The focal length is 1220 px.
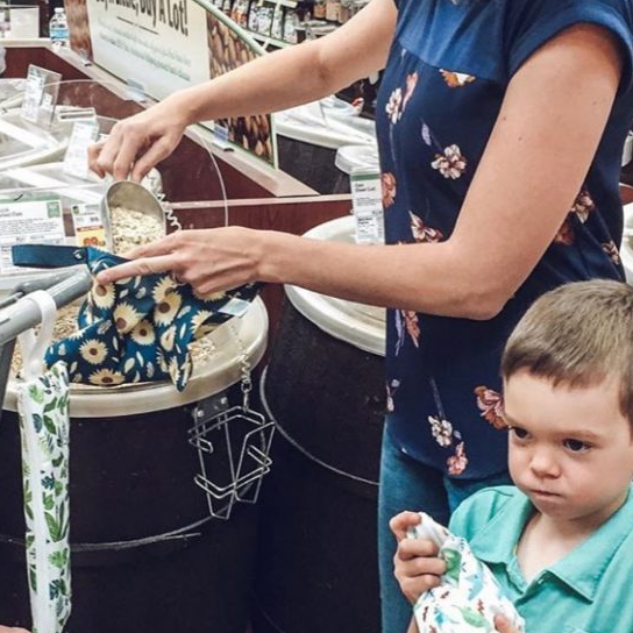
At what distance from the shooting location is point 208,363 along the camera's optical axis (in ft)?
5.86

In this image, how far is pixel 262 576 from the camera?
7.18ft

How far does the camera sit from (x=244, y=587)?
6.58 ft

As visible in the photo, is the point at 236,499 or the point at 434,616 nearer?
the point at 434,616

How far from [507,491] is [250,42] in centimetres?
142

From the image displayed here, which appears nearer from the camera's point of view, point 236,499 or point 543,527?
point 543,527

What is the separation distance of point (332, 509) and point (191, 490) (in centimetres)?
31

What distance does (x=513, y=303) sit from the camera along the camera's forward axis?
146 centimetres

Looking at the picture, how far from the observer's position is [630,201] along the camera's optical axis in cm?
270

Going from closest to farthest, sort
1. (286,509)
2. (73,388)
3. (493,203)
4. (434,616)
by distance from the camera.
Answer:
1. (434,616)
2. (493,203)
3. (73,388)
4. (286,509)

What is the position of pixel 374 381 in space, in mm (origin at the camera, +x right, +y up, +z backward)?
(90, -102, -1922)

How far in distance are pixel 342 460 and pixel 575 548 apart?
2.50ft

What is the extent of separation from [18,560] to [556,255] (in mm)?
870

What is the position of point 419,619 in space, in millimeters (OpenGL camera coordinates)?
(95, -279, -1121)

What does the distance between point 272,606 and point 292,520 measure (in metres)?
0.21

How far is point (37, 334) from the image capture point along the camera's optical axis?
137 cm

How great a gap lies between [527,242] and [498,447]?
27cm

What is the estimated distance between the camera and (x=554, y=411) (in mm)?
1168

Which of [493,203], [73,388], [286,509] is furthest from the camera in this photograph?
[286,509]

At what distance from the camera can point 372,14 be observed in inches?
69.6

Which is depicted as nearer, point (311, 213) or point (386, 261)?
point (386, 261)

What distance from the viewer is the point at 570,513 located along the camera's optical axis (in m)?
1.21

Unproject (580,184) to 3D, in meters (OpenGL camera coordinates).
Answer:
(0.29, 0.14, -1.37)
